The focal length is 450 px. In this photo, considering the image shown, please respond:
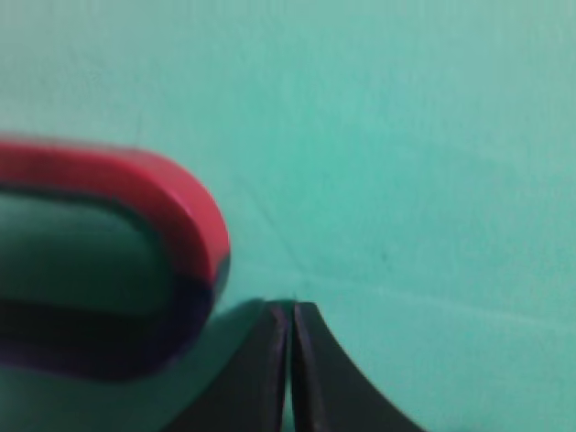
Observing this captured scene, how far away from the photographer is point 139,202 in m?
0.113

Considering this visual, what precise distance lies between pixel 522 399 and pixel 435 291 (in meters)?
0.044

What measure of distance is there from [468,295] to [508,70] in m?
0.064

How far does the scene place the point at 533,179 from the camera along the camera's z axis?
0.406 ft

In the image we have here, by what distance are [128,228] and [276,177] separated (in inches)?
1.78

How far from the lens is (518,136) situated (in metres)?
0.121

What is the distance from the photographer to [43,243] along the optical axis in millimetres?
136

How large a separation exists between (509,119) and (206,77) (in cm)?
8.4

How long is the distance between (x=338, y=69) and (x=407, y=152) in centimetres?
3.0

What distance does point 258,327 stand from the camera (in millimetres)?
99

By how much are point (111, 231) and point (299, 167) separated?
0.191ft

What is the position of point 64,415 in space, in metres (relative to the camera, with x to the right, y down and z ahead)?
(-0.077, 0.069, 0.159)

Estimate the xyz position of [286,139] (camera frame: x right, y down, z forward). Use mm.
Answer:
(-1, -22, 128)

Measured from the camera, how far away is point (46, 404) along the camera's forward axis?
0.521 ft

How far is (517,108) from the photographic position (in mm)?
120

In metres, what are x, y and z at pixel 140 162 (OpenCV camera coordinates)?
(-0.039, -0.014, 0.118)

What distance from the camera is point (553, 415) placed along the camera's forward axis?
0.141m

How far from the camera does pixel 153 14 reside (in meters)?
0.124
